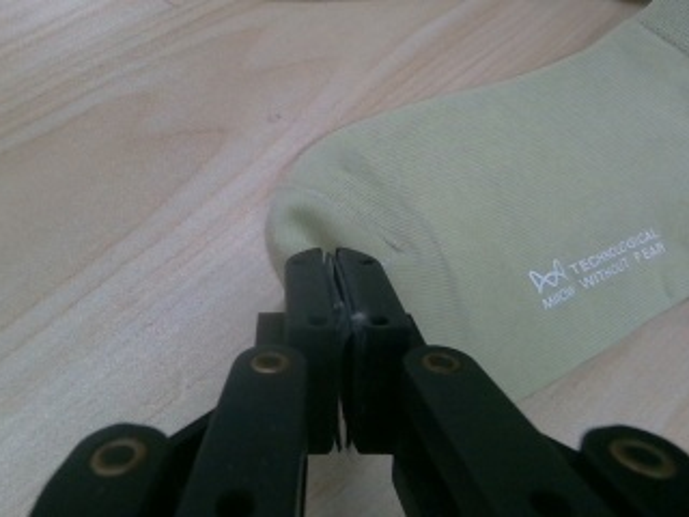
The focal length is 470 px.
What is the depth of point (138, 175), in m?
0.119
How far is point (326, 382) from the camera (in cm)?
7.7
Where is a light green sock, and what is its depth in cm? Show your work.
Pixel: (537, 192)
Edge pixels: (488, 89), (595, 352)
Apparent span = sqrt((595 - 488)^2 + (352 - 89)^2) = 284 px
True span: about 8.1 cm
Depth = focal length * true span / apparent span = 470 * 8.1 / 284 = 13.4 cm
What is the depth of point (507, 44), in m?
0.149
